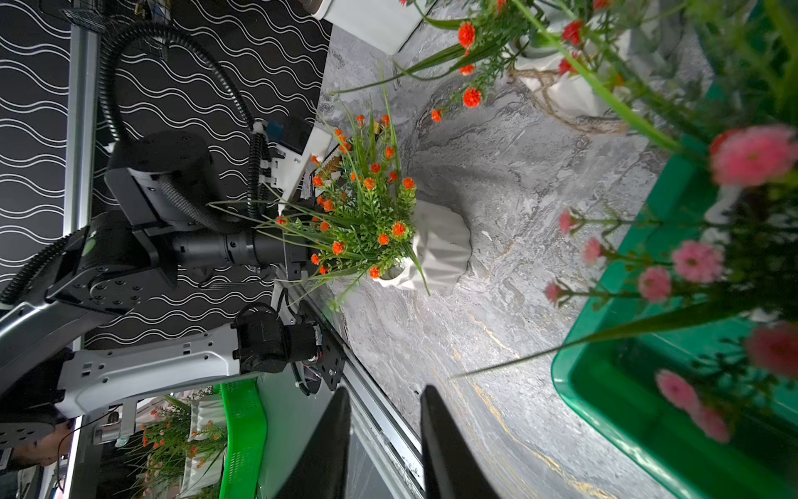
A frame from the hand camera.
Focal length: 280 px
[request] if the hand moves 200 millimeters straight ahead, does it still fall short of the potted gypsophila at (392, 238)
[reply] nope
